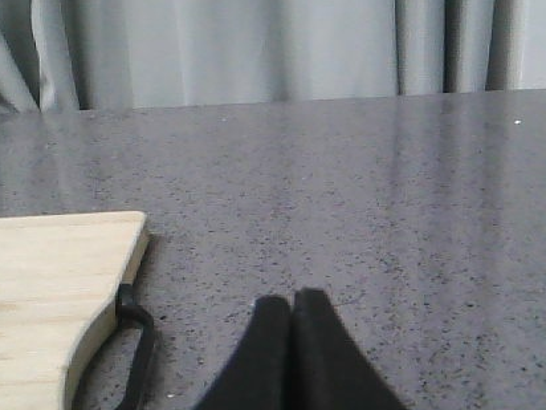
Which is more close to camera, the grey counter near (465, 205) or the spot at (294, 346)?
The spot at (294, 346), by the look of it.
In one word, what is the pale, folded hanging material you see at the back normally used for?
Covering
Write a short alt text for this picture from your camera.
A speckled grey surface with part of a light wooden board at the left and pale, curtain-like folds behind.
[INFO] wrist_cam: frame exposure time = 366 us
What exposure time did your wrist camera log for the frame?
The logged exposure time was 366 us.
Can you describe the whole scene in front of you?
I'm looking across a wide, grey speckled surface that is mostly empty. At the left is part of a pale wooden board with a curved edge, next to a dark curved piece, and a dark pointed shape rises from the bottom edge. Pale grey curtain-like folds hang along the back.
